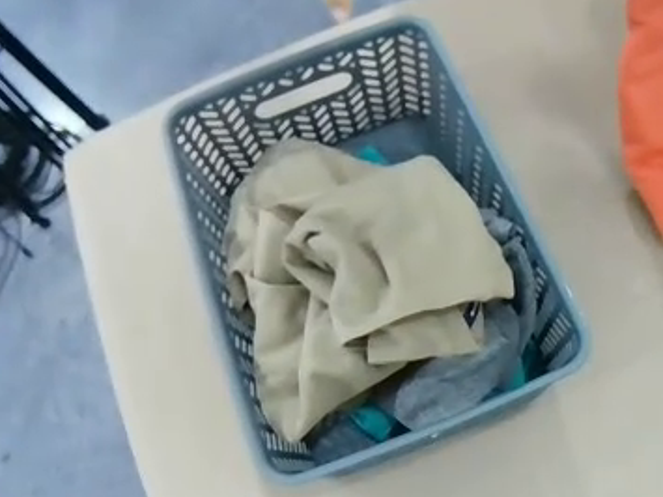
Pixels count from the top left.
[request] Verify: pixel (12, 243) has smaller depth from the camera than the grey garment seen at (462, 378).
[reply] No
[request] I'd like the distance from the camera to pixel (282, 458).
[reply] 45.0 cm
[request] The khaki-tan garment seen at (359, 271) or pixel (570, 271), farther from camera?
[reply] Pixel (570, 271)
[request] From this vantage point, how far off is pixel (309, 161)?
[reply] 53.6 cm
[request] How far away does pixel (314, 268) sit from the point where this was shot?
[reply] 43.1 cm
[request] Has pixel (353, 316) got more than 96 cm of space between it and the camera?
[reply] No
